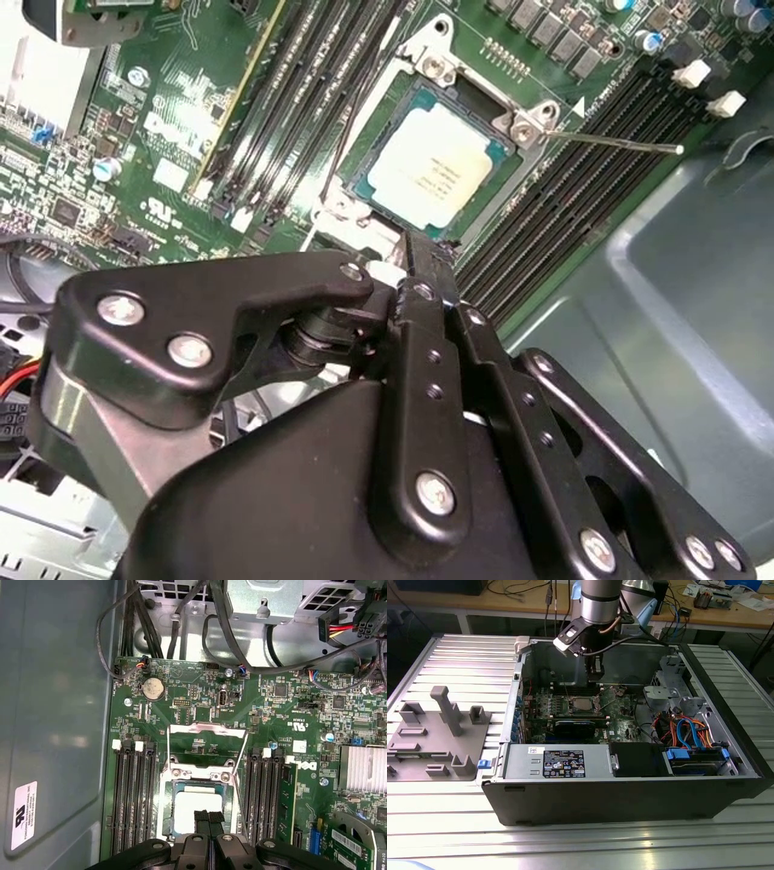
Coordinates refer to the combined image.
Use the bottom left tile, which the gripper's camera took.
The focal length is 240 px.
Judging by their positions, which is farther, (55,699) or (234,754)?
(234,754)

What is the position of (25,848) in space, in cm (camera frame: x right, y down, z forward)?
(-8.7, 6.2, 12.2)

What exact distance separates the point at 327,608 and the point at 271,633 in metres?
0.060

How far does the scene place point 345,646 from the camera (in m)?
0.212

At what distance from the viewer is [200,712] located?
9.08 inches

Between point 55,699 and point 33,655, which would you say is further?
point 55,699

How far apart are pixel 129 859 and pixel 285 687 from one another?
20.2 cm

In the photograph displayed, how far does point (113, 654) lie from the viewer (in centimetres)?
22.7

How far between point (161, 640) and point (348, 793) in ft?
0.793

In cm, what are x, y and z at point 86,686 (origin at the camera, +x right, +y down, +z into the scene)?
(-8.1, -3.2, 18.1)

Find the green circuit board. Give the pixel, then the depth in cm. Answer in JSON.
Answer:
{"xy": [199, 701], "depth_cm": 23.1}

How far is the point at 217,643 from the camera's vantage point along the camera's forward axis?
0.246 metres

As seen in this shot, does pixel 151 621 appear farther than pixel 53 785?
Yes

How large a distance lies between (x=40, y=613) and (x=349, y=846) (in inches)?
10.03

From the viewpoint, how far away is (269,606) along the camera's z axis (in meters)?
0.150

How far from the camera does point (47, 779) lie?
13.7 cm

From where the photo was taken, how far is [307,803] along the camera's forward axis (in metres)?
0.231

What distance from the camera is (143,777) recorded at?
22.7 centimetres
